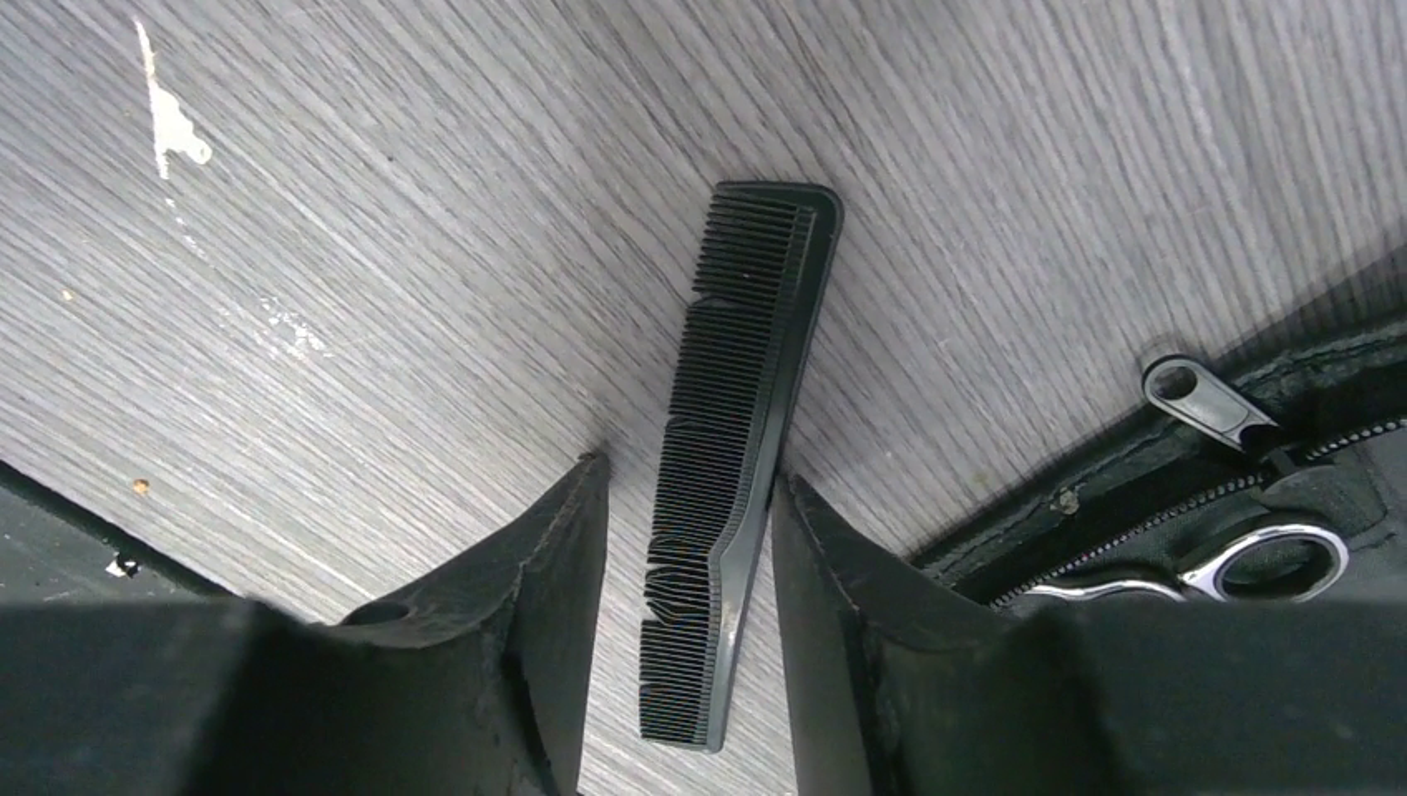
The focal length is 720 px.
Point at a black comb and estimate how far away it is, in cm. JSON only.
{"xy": [774, 219], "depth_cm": 11.3}
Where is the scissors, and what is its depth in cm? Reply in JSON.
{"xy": [1198, 581], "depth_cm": 14.6}
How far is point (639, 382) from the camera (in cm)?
13.5
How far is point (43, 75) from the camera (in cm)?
10.5
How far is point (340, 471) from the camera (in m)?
0.152
